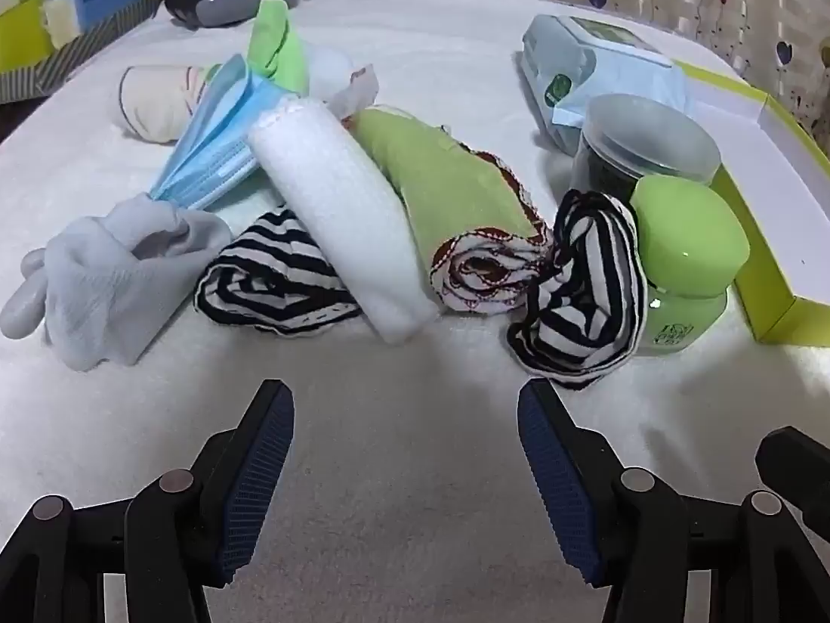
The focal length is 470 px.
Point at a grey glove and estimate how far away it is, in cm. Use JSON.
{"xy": [118, 277], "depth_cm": 14.1}
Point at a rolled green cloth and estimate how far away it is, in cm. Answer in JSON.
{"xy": [458, 201], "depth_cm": 15.8}
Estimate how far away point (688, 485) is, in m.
0.135
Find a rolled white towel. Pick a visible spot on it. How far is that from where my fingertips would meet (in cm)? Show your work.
Where the fingertips would meet: at (401, 389), depth ≈ 13.1 cm
Rolled white towel: at (344, 216), depth ≈ 16.5 cm
Forward = object depth - fingertip depth = 16.5 - 13.1 = 3.4 cm
Right of the fingertips ≈ -2.0 cm
Down from the fingertips ≈ -5.3 cm
Distance = sqrt(forward^2 + right^2 + down^2) = sqrt(3.4^2 + (-2.0)^2 + (-5.3)^2) = 6.6 cm
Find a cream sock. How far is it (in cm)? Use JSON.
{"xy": [155, 103], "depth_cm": 23.9}
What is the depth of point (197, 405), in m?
0.152
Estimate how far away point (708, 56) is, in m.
0.478
